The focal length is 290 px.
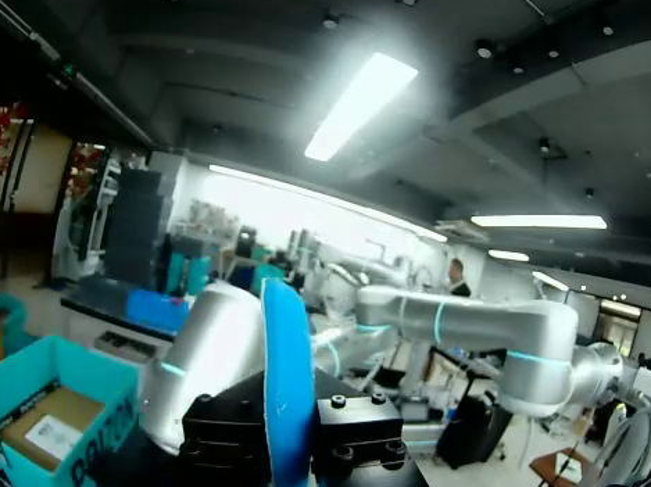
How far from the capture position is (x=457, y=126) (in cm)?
230.1

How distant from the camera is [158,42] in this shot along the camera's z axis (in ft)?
6.205

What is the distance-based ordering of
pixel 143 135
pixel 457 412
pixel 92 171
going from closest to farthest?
pixel 457 412 < pixel 92 171 < pixel 143 135

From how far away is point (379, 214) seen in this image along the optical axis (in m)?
5.276

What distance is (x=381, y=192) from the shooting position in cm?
519.7

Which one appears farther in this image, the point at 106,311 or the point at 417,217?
the point at 417,217

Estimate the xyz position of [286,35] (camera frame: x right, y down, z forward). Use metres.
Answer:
(-0.259, -1.732, 1.970)

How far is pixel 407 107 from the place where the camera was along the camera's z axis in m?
2.630

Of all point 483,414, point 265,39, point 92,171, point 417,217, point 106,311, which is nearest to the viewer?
point 106,311

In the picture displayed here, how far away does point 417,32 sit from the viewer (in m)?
1.695

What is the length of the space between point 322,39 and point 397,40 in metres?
0.600

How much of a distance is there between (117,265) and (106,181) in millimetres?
2834

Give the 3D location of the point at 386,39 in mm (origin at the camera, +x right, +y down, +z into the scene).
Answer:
(523, -1593, 1858)

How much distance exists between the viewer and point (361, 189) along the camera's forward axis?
512.9 centimetres

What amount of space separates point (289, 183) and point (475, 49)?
3.765 meters

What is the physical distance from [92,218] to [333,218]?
3968 millimetres

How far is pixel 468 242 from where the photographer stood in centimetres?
548.5

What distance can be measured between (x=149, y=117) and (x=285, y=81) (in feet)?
6.463

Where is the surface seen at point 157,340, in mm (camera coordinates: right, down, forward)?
(-804, 464, 1193)

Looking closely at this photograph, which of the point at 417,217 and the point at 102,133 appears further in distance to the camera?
the point at 417,217

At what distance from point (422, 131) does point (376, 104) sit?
34.79 inches

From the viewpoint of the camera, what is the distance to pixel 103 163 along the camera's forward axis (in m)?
3.268

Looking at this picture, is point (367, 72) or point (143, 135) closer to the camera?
point (367, 72)
